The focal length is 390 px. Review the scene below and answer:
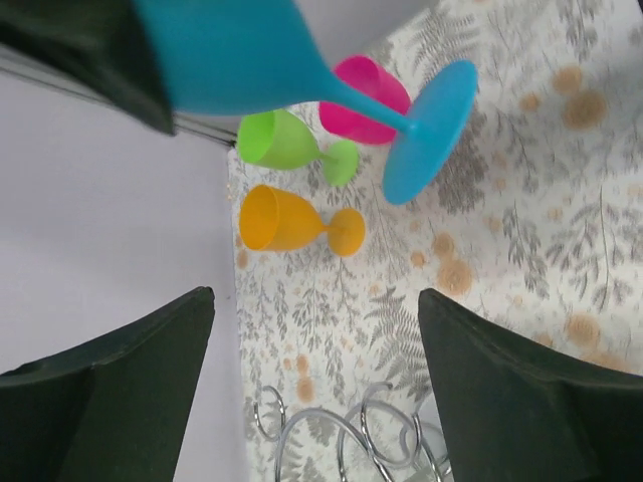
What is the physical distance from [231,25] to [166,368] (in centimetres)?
11.2

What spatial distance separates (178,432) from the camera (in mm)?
115

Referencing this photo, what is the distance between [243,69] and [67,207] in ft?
2.05

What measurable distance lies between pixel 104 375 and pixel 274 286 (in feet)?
2.10

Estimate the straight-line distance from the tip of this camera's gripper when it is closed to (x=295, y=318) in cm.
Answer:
52.9

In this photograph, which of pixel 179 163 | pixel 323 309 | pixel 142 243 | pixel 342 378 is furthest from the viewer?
pixel 179 163

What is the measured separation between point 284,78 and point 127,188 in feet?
2.15

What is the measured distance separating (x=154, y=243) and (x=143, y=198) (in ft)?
0.29

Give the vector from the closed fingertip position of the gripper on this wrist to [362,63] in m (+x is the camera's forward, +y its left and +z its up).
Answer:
(0.249, -0.043, 0.206)

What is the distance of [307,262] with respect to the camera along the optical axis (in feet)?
2.15

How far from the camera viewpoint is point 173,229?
759 millimetres

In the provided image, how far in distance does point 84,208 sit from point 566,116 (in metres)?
0.71

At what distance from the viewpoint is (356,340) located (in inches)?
22.45

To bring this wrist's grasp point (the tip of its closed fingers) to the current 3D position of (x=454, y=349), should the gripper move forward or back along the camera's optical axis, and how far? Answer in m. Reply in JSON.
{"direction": "back", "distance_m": 0.038}

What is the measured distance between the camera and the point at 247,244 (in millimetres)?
498

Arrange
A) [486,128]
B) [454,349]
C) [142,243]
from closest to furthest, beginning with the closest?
[454,349], [486,128], [142,243]

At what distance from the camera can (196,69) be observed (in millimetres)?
137

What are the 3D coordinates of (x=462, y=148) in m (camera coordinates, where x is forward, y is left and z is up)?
(0.483, -0.172, 0.122)

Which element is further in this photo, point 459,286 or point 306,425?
point 306,425

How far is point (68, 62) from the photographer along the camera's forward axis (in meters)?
0.12

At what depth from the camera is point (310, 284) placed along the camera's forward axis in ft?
2.12

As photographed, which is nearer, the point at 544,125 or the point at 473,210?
the point at 544,125

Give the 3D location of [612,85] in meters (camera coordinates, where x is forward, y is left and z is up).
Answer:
(0.379, -0.283, 0.158)

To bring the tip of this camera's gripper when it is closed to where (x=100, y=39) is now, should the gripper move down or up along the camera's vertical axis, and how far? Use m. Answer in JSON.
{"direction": "up", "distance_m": 0.070}

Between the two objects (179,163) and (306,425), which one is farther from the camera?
(179,163)

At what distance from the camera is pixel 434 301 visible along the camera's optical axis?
0.436ft

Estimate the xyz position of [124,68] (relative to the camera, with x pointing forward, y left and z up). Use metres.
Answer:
(0.108, 0.056, 0.050)
